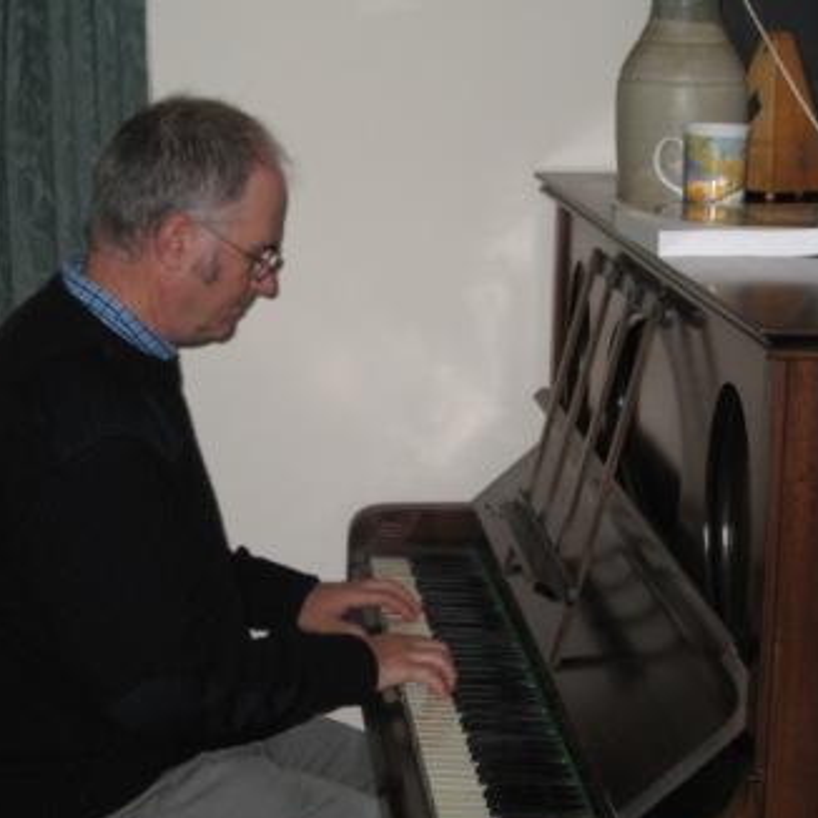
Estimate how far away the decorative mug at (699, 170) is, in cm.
192.9
